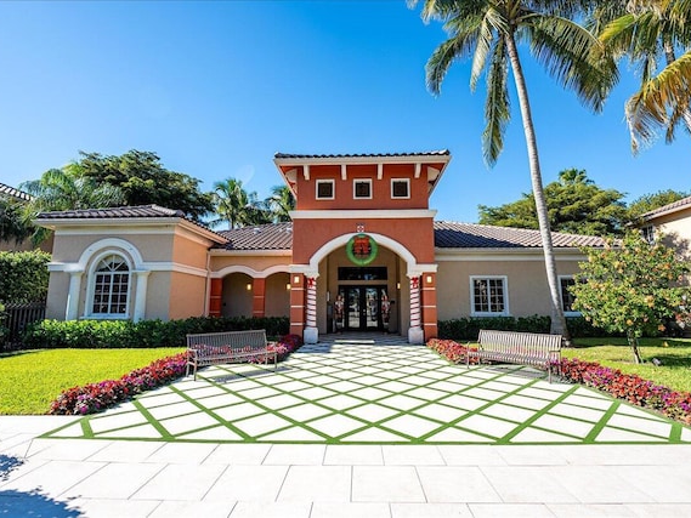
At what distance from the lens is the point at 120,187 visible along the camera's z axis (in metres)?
26.3

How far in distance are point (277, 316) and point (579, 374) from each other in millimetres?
13105

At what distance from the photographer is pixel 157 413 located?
5.70 m

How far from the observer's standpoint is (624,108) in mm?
9239

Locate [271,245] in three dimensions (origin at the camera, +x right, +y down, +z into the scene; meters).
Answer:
(-3.69, -0.66, 16.46)

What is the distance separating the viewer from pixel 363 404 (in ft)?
19.9

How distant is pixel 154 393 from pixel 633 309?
11.5m

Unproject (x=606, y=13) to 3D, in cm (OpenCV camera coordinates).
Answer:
(1031, -968, 1270)

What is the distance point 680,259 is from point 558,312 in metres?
10.1

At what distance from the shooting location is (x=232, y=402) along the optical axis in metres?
6.24

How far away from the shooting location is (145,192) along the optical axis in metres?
27.4

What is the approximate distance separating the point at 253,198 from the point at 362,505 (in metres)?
32.7

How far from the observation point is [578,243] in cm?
1575

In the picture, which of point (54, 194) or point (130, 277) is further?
point (54, 194)

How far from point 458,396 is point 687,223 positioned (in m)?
17.9

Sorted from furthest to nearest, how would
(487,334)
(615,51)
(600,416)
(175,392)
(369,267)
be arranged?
(369,267), (615,51), (487,334), (175,392), (600,416)

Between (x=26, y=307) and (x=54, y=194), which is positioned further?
(x=54, y=194)

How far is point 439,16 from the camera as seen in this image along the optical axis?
1314 centimetres

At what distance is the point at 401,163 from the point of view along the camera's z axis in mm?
13416

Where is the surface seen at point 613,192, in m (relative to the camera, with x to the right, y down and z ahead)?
(21.57, -5.36, 25.83)

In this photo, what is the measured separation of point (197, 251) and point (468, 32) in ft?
47.7

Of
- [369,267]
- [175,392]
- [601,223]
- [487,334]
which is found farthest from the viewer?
[601,223]

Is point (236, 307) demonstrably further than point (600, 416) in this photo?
Yes
